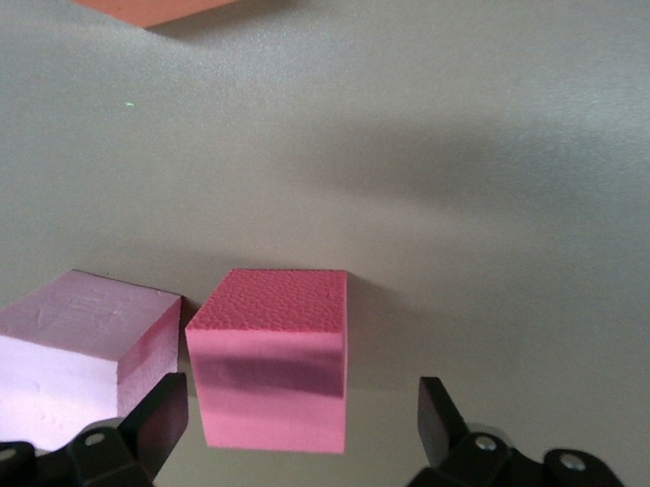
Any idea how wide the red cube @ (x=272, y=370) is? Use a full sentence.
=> Edge to edge, the red cube @ (x=272, y=370) spans 6.1 centimeters.
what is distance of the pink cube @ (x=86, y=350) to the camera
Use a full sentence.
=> Along the camera's viewing axis, the pink cube @ (x=86, y=350) is 16.0 centimeters out.
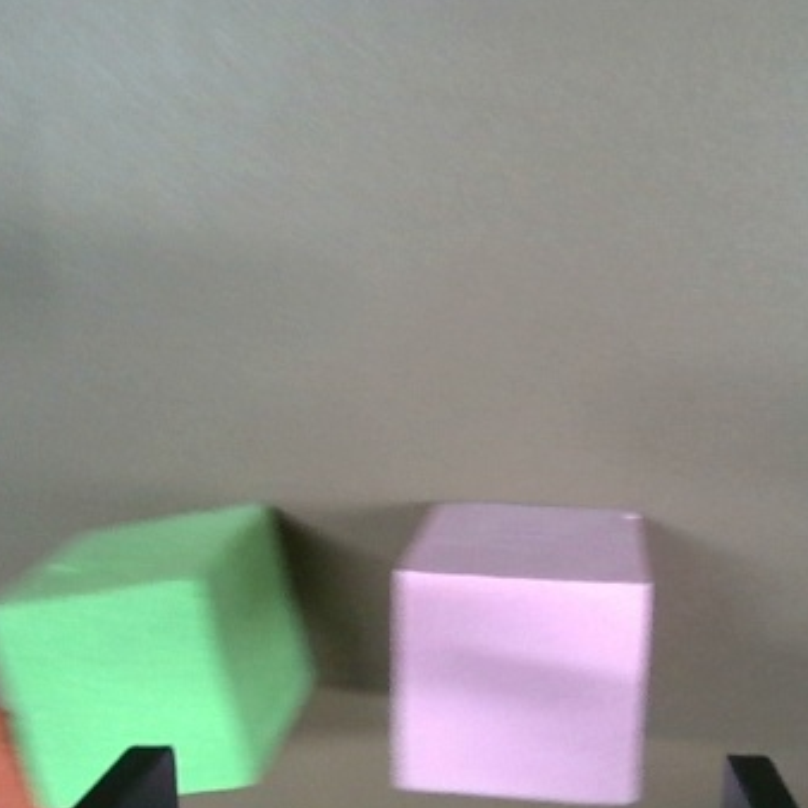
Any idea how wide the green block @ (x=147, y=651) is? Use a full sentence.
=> Edge to edge, the green block @ (x=147, y=651) spans 8.5 centimeters.
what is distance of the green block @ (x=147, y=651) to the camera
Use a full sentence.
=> Along the camera's viewing axis, the green block @ (x=147, y=651) is 23.6 centimeters out.
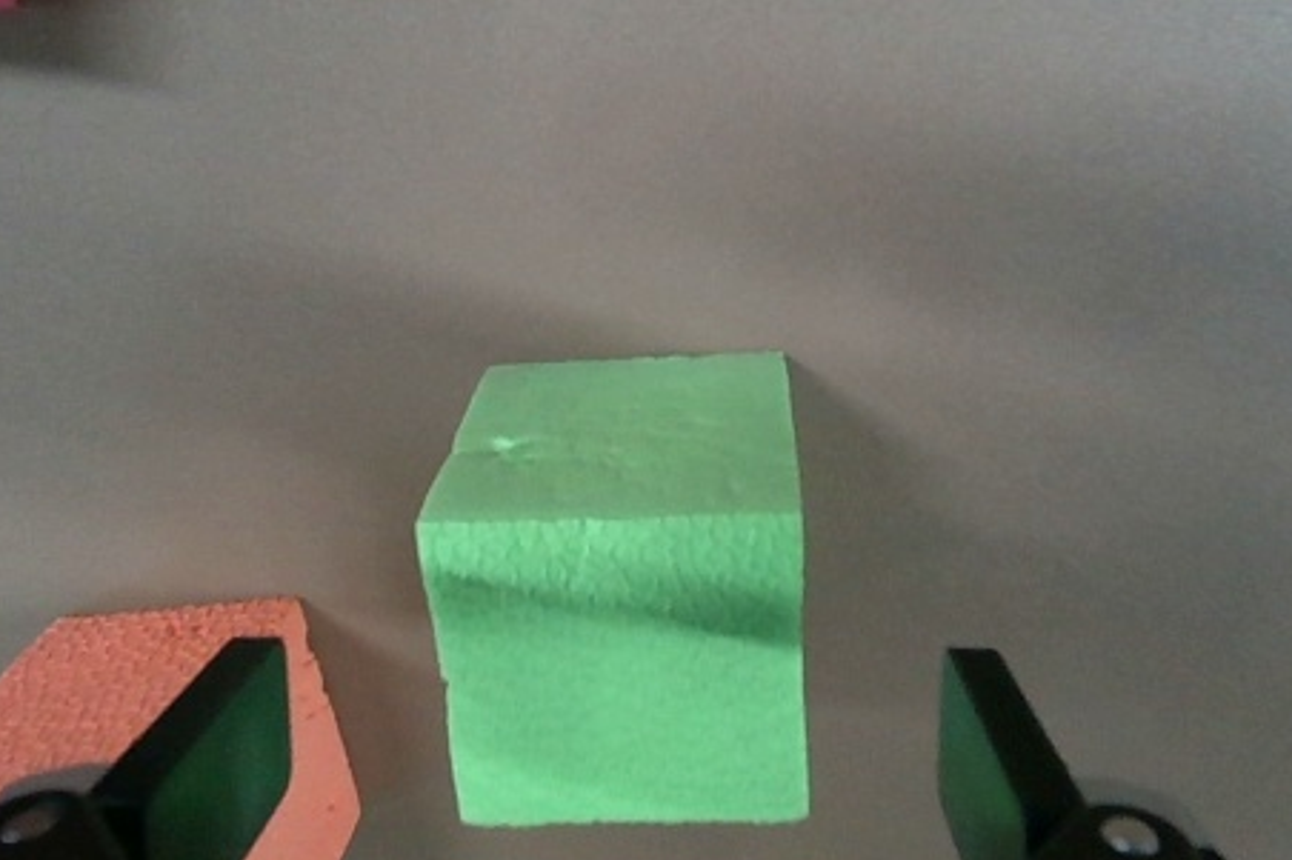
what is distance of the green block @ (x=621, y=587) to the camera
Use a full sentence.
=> Along the camera's viewing axis, the green block @ (x=621, y=587) is 17.3 centimeters out.
